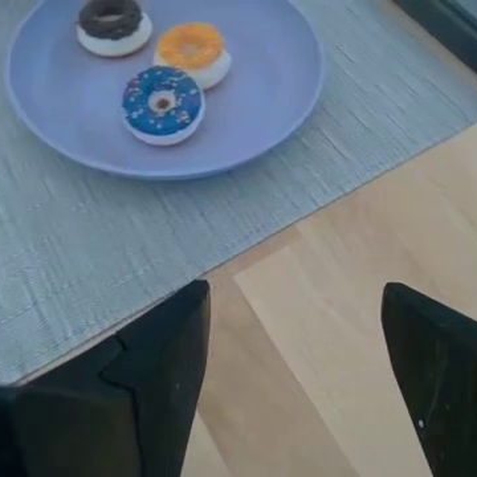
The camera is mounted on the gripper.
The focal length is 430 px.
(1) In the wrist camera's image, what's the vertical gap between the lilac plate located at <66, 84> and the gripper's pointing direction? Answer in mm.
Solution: up 52 millimeters
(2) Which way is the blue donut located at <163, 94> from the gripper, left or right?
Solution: left
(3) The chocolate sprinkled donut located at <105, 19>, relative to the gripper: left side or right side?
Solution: left
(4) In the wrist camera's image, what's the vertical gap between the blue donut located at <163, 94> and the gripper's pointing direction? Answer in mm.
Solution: up 46 millimeters
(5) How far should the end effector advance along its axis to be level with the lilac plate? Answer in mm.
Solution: 202 millimeters
